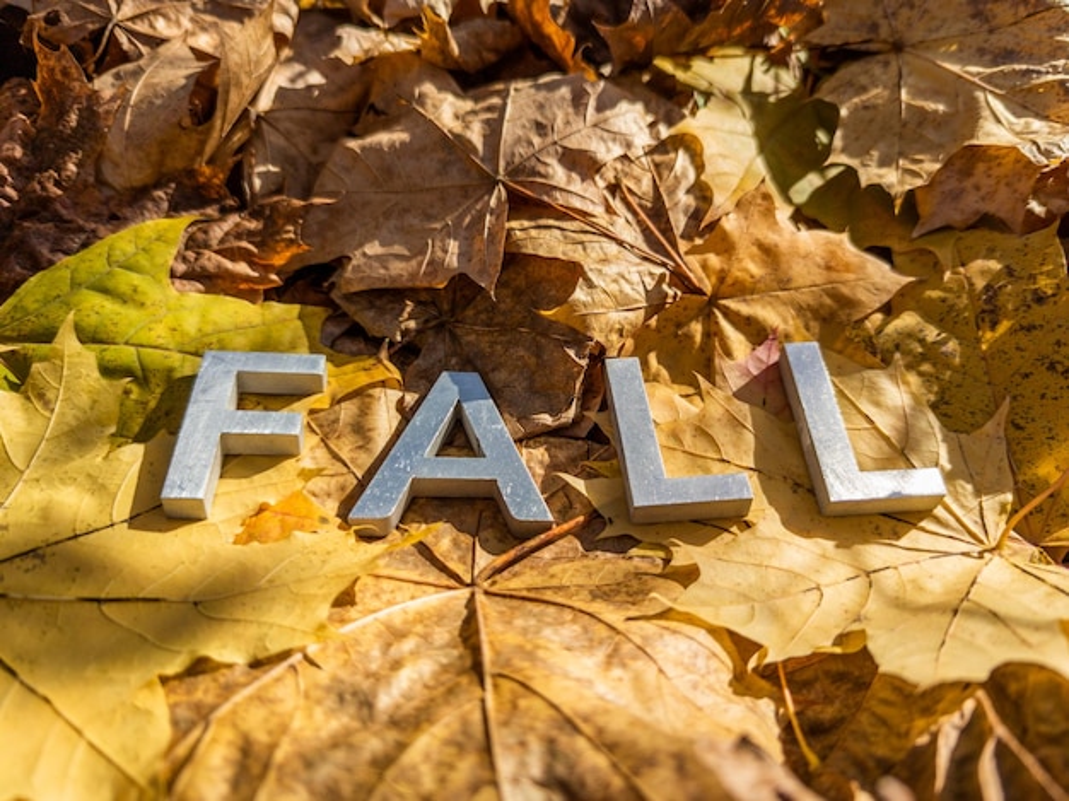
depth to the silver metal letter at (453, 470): 27.3 centimeters.
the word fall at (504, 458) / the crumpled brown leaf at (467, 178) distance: 6.3 centimeters.
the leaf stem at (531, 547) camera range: 26.7 centimeters.
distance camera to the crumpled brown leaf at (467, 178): 29.8 centimeters.
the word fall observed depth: 27.5 centimeters.
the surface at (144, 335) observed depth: 27.8 centimeters.
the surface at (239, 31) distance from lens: 31.0 centimeters.
